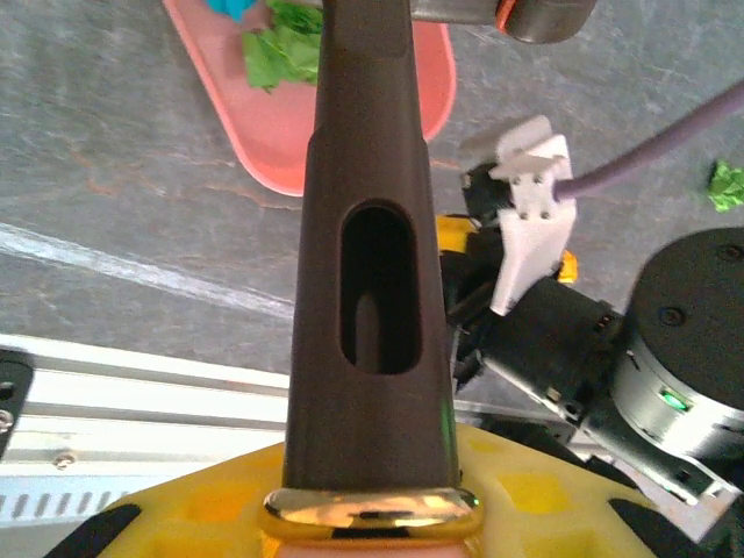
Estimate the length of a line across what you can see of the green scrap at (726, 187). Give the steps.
True size ≈ 5.6 cm
Edges: (726, 163), (726, 210)
Size in the image = 210 - 163 = 47 px
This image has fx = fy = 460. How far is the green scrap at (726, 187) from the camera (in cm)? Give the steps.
Depth = focal length × true size / size in the image = 460 × 5.6 / 47 = 54.8 cm
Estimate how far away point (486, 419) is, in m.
0.50
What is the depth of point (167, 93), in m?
0.22
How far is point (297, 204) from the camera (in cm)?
28.3
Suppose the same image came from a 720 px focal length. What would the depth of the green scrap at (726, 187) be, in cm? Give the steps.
Depth = focal length × true size / size in the image = 720 × 5.6 / 47 = 85.8 cm
